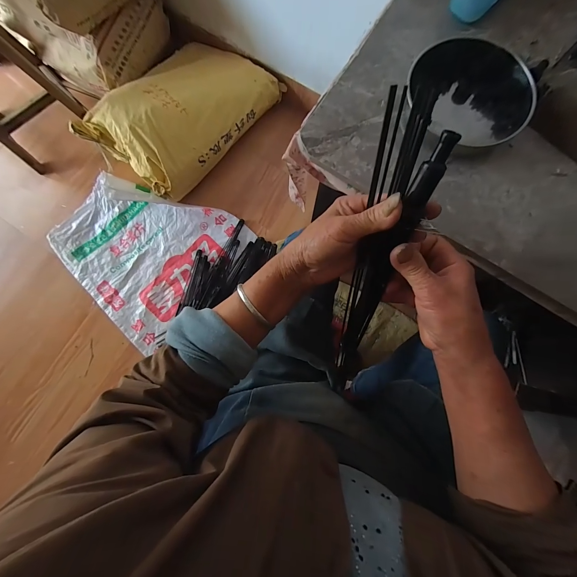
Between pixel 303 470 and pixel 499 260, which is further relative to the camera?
pixel 499 260

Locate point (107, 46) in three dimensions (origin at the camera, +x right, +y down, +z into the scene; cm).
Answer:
(-69.4, -92.7, 105.2)

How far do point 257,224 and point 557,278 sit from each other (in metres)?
0.971

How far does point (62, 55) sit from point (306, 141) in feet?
4.968

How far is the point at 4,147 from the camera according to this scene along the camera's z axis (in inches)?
45.18

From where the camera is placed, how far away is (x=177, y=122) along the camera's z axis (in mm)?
992

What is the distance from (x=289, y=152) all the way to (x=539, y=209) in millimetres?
306

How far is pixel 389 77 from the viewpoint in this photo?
1.139 ft

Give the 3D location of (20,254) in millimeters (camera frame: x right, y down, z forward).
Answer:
(-1191, -151, 1221)

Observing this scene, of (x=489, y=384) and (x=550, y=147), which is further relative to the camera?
(x=550, y=147)

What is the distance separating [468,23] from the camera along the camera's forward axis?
0.356m

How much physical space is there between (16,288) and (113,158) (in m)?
0.722

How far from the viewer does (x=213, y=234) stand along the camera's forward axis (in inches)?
44.84

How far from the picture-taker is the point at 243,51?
116.9 centimetres

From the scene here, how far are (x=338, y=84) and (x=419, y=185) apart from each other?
22.5cm

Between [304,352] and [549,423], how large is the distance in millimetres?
858

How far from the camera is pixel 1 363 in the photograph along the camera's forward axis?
1166mm

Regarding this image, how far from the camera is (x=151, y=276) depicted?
1.118 m

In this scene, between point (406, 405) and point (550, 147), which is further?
point (406, 405)

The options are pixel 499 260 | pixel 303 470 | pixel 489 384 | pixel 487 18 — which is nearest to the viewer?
pixel 303 470

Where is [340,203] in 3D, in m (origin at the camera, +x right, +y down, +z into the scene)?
(0.051, -0.084, 0.269)

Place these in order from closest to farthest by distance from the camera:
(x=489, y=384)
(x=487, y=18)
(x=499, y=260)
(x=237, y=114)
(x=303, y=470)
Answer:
(x=303, y=470) < (x=489, y=384) < (x=499, y=260) < (x=487, y=18) < (x=237, y=114)

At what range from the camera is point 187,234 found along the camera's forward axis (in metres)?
1.146
